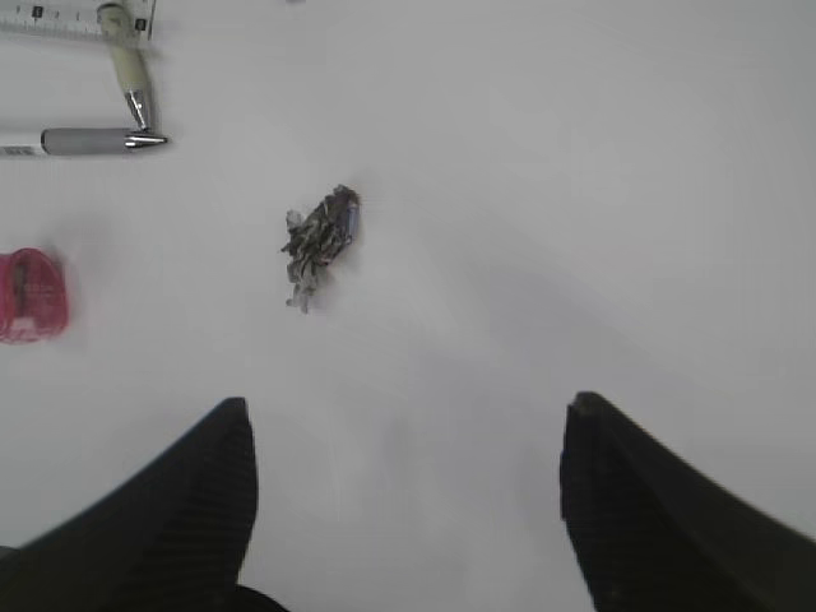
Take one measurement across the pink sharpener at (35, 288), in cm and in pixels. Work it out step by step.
Real size ≈ 4.1 cm
Edges: (35, 247), (35, 341)
Size in pixels = 341 - 247 = 94 px
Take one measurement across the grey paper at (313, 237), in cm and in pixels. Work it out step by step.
Real size ≈ 4.6 cm
Edges: (287, 276), (347, 188)
Size in pixels = sqrt((347 - 287)^2 + (276 - 188)^2) = 107 px
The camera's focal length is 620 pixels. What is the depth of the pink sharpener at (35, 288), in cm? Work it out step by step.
Distance = focal length * real size / size in pixels = 620 * 4.1 / 94 = 27.0 cm
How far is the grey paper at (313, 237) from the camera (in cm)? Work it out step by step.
Distance = focal length * real size / size in pixels = 620 * 4.6 / 107 = 26.7 cm
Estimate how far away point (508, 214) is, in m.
0.267
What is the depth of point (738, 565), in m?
0.066
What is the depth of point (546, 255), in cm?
26.5
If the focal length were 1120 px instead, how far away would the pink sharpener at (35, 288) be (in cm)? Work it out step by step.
Distance = focal length * real size / size in pixels = 1120 * 4.1 / 94 = 48.9 cm
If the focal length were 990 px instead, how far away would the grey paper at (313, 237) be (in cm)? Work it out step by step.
Distance = focal length * real size / size in pixels = 990 * 4.6 / 107 = 42.6 cm
